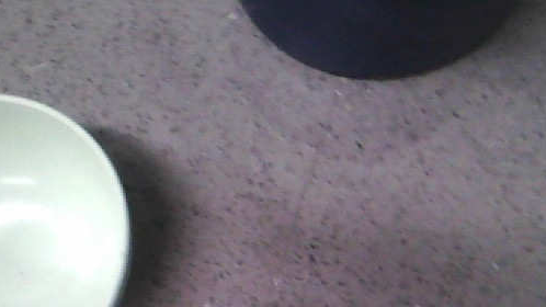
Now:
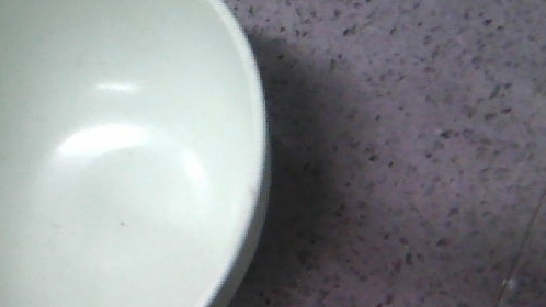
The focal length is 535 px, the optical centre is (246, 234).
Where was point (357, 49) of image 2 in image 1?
[181, 143]
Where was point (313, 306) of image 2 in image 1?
out of view
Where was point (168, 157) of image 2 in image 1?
[54, 220]
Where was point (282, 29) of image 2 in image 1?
[128, 127]
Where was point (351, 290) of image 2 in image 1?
[188, 297]
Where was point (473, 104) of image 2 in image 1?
[251, 177]
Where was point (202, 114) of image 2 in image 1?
[78, 190]
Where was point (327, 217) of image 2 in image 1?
[170, 253]
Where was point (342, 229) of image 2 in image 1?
[180, 260]
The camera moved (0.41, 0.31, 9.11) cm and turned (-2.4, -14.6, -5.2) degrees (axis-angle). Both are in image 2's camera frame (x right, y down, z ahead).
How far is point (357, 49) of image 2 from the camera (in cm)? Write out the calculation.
Same point in image 1: (181, 143)
Lens distortion: small
With the camera's turn undone = (181, 143) rotated by (2.4, 14.6, 5.2) degrees = (328, 120)
Shift in y = 120 − 49 = 71 px
Pixels from centre = 120 − 234 = -114 px
Depth = (focal length × move down − pixels from centre × move ahead) ÷ shift = (535 × 0.31 − (-114) × 9.11) ÷ 71 = (165.85 − (-1038.54)) ÷ 71 = 1204.39 ÷ 71 = 17.0 cm
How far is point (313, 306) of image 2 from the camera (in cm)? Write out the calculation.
Same point in image 1: out of view, so can't triangulate
Estimated depth ≈ 15.9 cm
